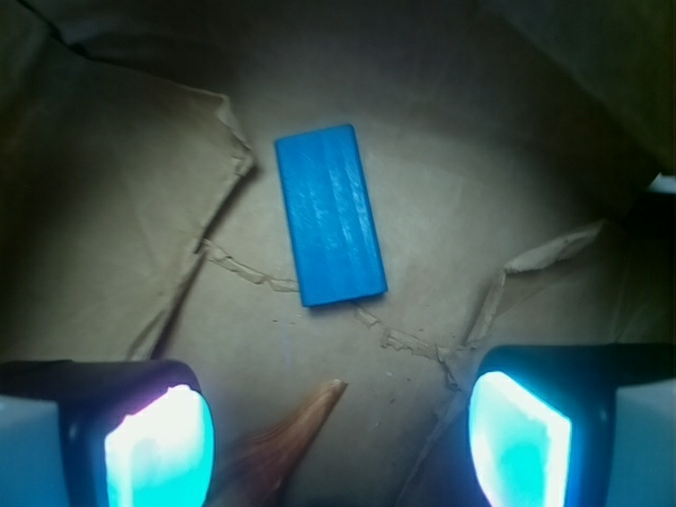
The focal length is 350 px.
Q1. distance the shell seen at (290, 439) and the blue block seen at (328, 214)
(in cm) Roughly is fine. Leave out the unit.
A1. 8

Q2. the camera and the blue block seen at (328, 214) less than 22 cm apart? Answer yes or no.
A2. yes

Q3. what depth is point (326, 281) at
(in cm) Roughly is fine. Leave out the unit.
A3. 12

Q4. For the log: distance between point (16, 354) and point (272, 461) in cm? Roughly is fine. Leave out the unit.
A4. 11

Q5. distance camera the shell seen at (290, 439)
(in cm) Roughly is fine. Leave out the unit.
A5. 12

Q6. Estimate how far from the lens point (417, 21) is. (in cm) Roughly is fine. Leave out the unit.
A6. 11

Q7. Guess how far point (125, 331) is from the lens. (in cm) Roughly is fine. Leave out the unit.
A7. 13

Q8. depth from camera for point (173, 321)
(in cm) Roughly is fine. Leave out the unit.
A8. 13

